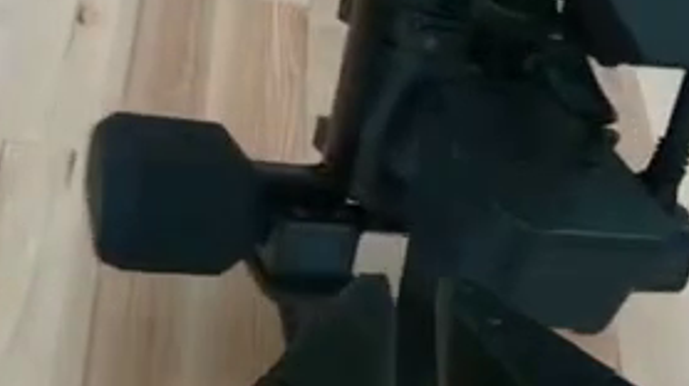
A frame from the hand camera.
1. Depth reading at the spot at pixel (271, 280)?
21.9 centimetres.
2. What distance separates the spot at pixel (417, 72) from the camera?
20.3 centimetres.
3. Which is nearer in depth, the spot at pixel (583, 137) or the spot at pixel (18, 115)?
The spot at pixel (583, 137).
4. Let me know the depth of the spot at pixel (189, 92).
34.5 centimetres.
5. depth from camera for the spot at pixel (576, 120)
19.8 centimetres.
6. Work out how far the spot at pixel (239, 206) is from the spot at pixel (576, 120).
8.6 centimetres.
7. Work out how far the spot at pixel (239, 206) is from the camera's viewpoint.
20.3 centimetres.
